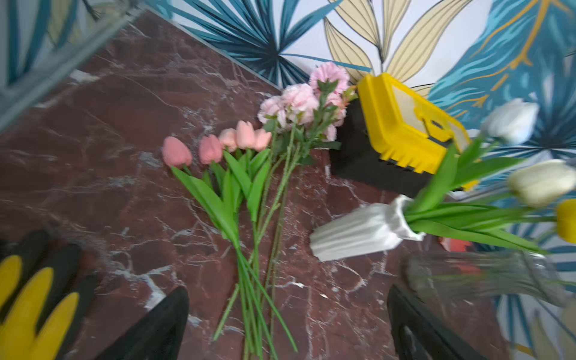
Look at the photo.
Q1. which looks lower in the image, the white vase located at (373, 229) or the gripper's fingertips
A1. The gripper's fingertips.

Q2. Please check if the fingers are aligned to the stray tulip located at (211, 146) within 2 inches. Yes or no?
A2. No.

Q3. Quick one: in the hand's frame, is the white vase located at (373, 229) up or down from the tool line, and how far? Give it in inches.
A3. 3.3 down

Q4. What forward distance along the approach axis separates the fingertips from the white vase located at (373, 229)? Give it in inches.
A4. 5.6

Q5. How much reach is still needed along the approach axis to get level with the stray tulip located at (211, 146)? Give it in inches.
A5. 9.6

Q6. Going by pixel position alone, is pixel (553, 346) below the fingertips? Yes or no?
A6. Yes.

